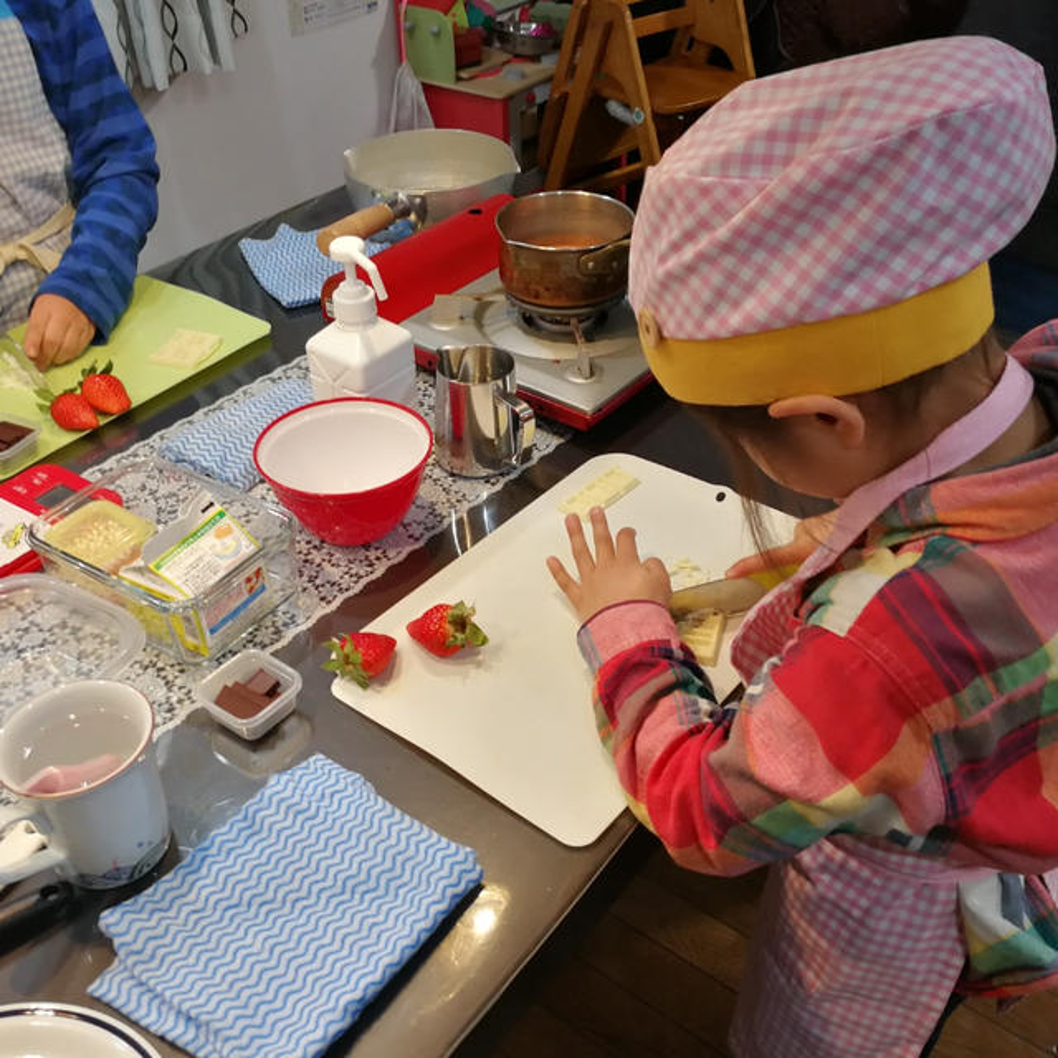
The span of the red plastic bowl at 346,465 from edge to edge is 12.9 cm.
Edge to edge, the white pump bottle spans 8.2 cm.
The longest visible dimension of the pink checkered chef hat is 25.9 cm.
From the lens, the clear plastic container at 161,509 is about 112.0 cm away.
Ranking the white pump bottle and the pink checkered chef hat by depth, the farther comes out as the white pump bottle.
